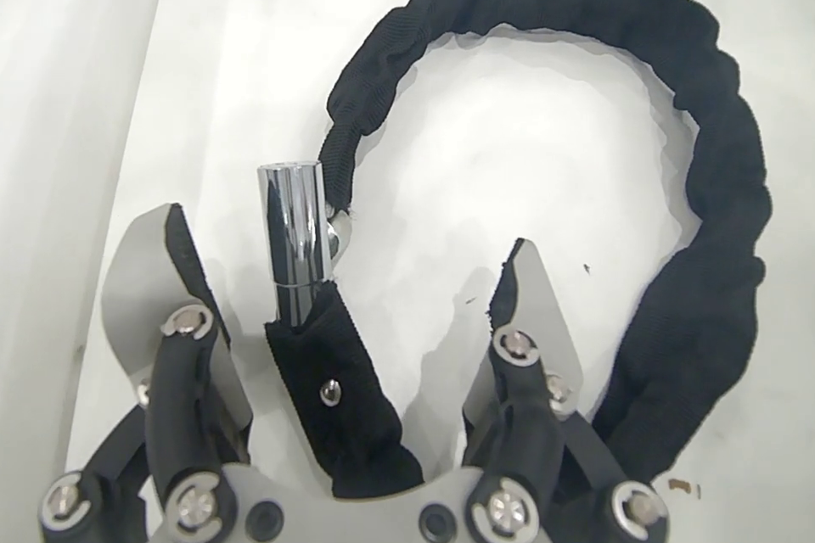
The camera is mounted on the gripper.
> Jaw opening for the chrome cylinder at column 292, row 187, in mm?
17
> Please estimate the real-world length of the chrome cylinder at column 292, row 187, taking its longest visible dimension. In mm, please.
44
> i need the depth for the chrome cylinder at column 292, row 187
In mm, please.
111
